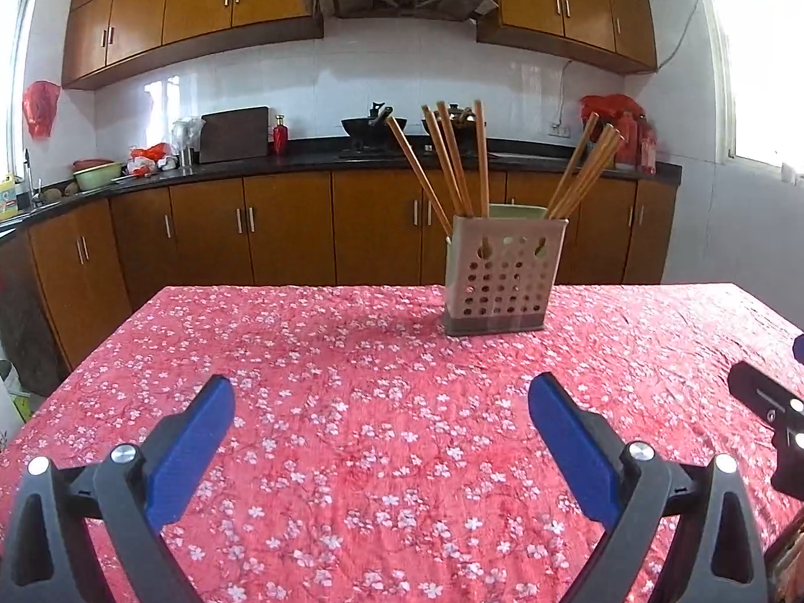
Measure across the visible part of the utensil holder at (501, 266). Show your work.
True size ≈ 15.6 cm
Edge pixels: (501, 332), (509, 205)
Size in the image = √((509 - 501)² + (332 - 205)²) = 127 px
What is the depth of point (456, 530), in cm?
18.6
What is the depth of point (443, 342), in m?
0.403
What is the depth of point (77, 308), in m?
1.131
